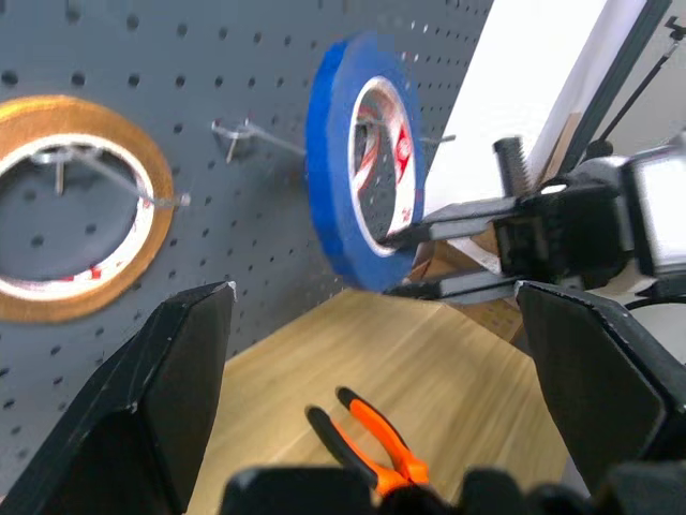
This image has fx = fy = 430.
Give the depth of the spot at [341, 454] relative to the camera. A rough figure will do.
around 0.33 m
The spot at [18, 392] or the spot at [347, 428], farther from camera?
the spot at [347, 428]
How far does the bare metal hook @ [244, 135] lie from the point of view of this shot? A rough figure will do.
around 0.26 m
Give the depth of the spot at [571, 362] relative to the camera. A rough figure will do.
around 0.08 m
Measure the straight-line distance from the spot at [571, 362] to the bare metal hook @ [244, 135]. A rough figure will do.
around 0.23 m
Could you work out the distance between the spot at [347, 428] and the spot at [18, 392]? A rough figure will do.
around 0.24 m
